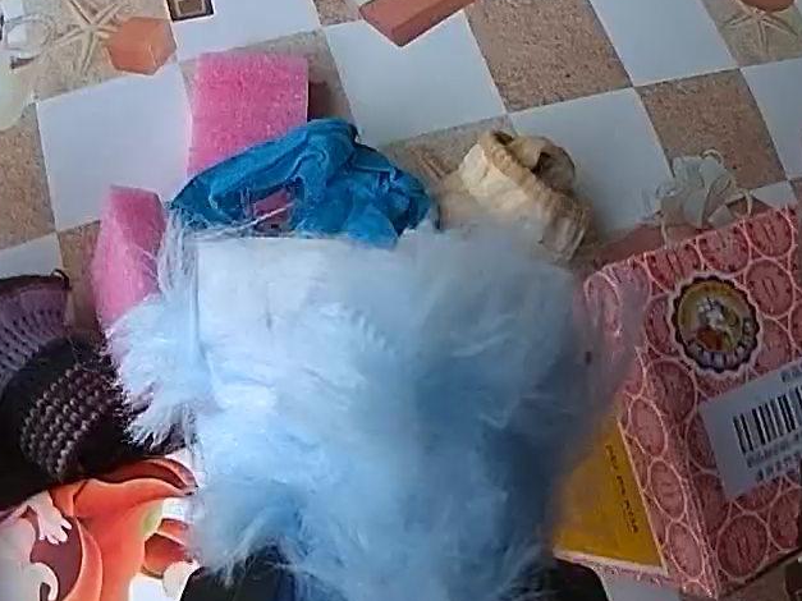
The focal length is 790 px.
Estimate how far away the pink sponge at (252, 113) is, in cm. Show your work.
Real span ≈ 4.8 cm
Edges: (188, 113), (310, 113)
Apparent span = 310 − 188 = 122 px
Distance = focal length × real span / apparent span = 790 × 4.8 / 122 = 31.1 cm
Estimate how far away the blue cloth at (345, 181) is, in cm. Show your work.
Real span ≈ 7.4 cm
Edges: (205, 169), (424, 188)
Apparent span = √((424 − 205)² + (188 − 169)²) = 220 px
Distance = focal length × real span / apparent span = 790 × 7.4 / 220 = 26.6 cm
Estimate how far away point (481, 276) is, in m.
0.086
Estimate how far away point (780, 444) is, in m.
0.155
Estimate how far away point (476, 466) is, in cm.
8.2
